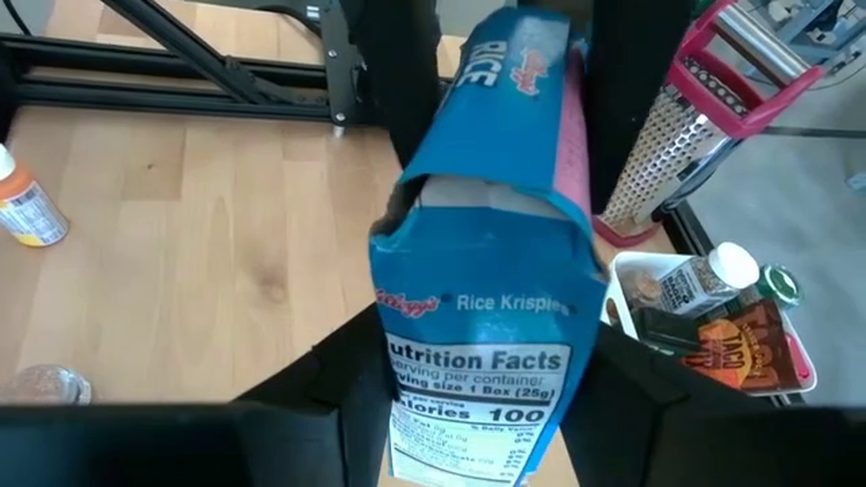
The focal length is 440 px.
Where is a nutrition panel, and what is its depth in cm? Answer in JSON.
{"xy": [466, 372], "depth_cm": 7.7}
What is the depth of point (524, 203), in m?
0.07
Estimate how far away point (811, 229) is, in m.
2.16
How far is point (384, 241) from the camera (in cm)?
7.0
